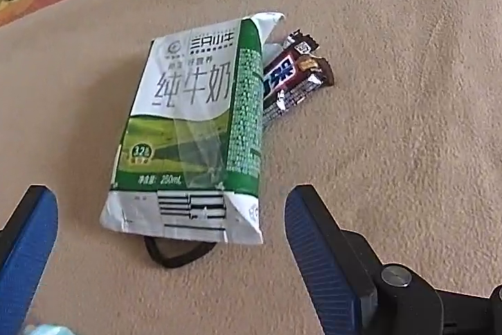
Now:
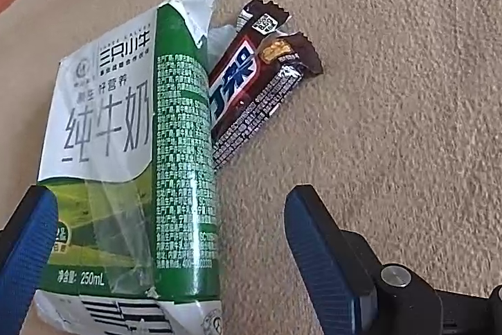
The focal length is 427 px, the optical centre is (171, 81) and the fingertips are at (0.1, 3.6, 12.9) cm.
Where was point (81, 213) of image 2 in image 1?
[165, 139]
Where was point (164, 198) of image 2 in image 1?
[235, 130]
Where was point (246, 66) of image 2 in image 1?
[288, 69]
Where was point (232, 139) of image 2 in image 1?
[272, 112]
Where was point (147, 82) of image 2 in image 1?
[230, 62]
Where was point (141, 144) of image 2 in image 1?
[221, 98]
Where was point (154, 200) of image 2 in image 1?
[228, 131]
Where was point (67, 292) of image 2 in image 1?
[146, 189]
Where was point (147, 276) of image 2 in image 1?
[217, 176]
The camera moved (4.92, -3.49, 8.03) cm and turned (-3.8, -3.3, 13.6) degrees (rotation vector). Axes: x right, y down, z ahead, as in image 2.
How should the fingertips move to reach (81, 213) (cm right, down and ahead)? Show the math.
In image 1: (165, 139)
Lens distortion: small
Without the rotation = (165, 139) rotated by (3.8, 3.3, -13.6) degrees = (200, 108)
Parallax in x = 200 − 81 = 119 px
Pixels from centre = 200 − 171 = 29 px
Depth = (focal length × move right − pixels from centre × move ahead) ÷ parallax = (427 × 4.92 − 29 × 8.03) ÷ 119 = (2100.84 − 232.87) ÷ 119 = 1867.97 ÷ 119 = 15.7 cm
Right of the camera ≈ -3.5 cm
Down from the camera ≈ 5.1 cm
From the fingertips = (right, down, depth) − fingertips = (-3.5, 5.1, 15.7) − (0.1, 3.6, 12.9) = (-3.6, 1.5, 2.8) cm
Between the fingers? no
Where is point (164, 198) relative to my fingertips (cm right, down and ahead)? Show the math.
In image 1: (235, 130)
Lens distortion: small
Without the rotation = (235, 130) rotated by (3.8, 3.3, -13.6) degrees = (266, 83)
Parallax in y = 83 − 198 = -115 px
Pixels from centre = 83 − 81 = 2 px
Depth = (focal length × move down − pixels from centre × move ahead) ÷ parallax = (427 × (-3.49) − 2 × 8.03) ÷ (-115) = (-1490.23 − 16.06) ÷ (-115) = -1506.29 ÷ (-115) = 13.1 cm
Right of the camera = (x − centre x) × depth ÷ focal length = (164 − 171) × 13.1 ÷ 427 = -0.2 cm
Down from the camera = (y − centre y) × depth ÷ focal length = (198 − 81) × 13.1 ÷ 427 = 3.6 cm
From the fingertips = (right, down, depth) − fingertips = (-0.2, 3.6, 13.1) − (0.1, 3.6, 12.9) = (-0.3, 0.0, 0.2) cm
Between the fingers? yes
